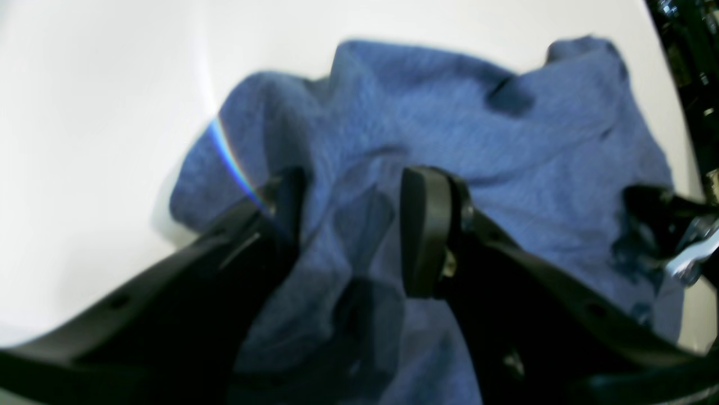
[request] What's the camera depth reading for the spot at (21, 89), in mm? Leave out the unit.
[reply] 125
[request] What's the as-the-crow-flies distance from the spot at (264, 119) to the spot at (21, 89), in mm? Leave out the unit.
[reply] 98
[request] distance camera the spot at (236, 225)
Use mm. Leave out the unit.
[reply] 85
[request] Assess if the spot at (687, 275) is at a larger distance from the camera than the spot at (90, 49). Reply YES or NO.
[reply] YES
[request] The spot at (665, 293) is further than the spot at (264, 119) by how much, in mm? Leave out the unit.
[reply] 154
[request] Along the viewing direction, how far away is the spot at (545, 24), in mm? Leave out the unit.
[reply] 387
